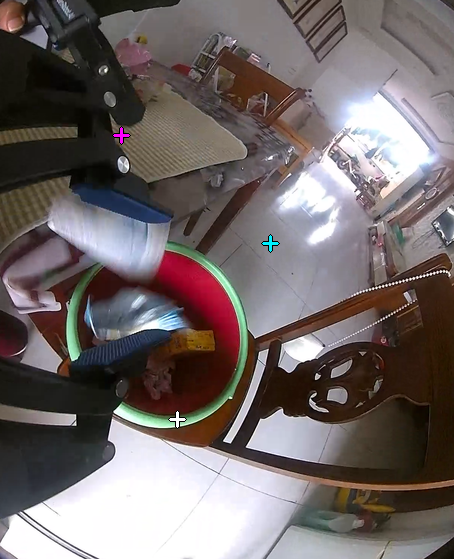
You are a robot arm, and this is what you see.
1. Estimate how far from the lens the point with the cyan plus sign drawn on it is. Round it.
1.67 meters
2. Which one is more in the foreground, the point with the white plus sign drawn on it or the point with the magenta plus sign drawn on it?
The point with the white plus sign drawn on it
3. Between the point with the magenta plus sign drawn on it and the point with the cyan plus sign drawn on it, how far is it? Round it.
1.47 meters
